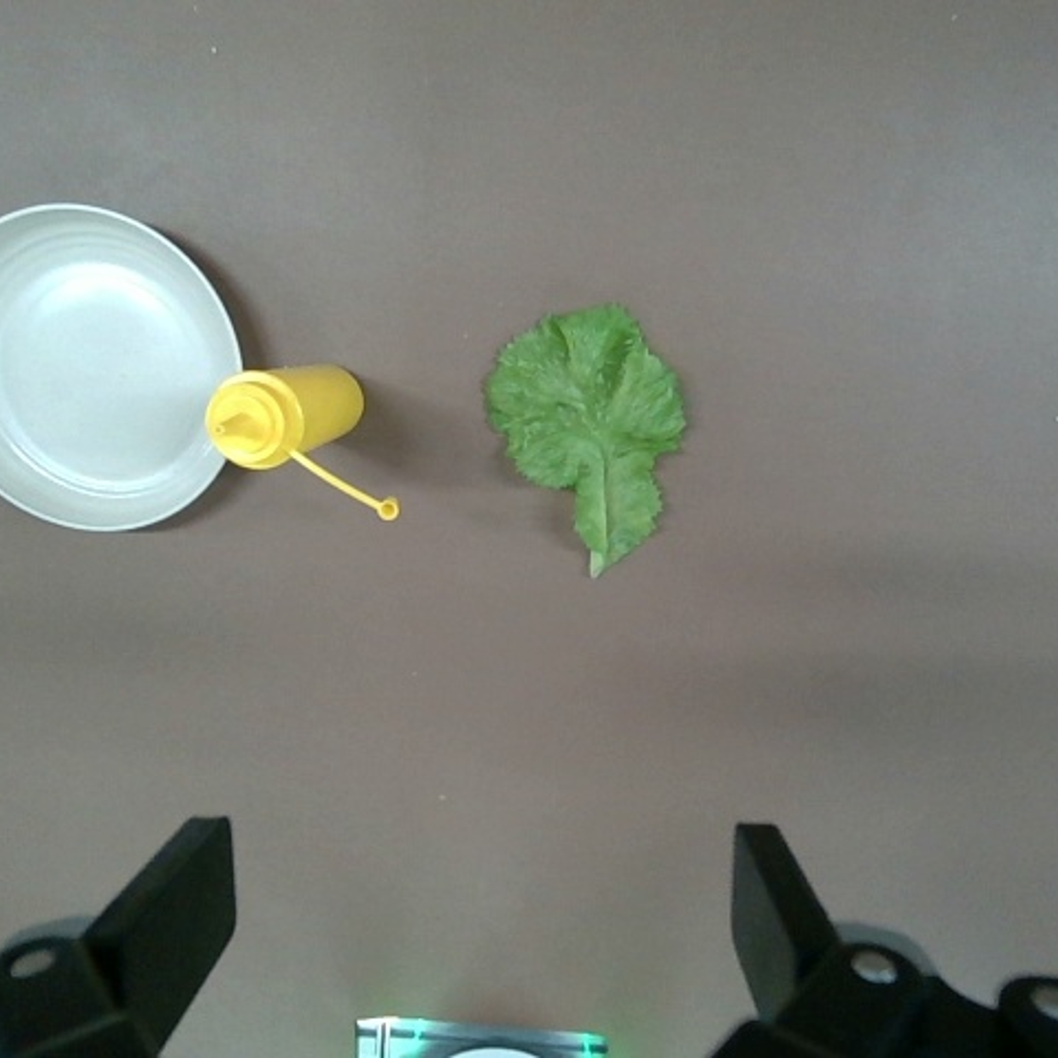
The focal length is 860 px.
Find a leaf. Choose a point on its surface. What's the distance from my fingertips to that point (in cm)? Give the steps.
Where the fingertips would meet: at (491, 843), depth ≈ 16.4 cm
Leaf: at (583, 402), depth ≈ 52.6 cm
Forward = object depth − fingertip depth = 52.6 − 16.4 = 36.2 cm
Right of the fingertips ≈ 3.2 cm
Down from the fingertips ≈ -14.0 cm
Total distance = √(forward² + right² + down²) = √(36.2² + 3.2² + (-14.0)²) = 38.9 cm
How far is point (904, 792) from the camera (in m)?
0.605
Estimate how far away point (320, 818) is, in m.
0.620
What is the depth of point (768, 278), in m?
0.526
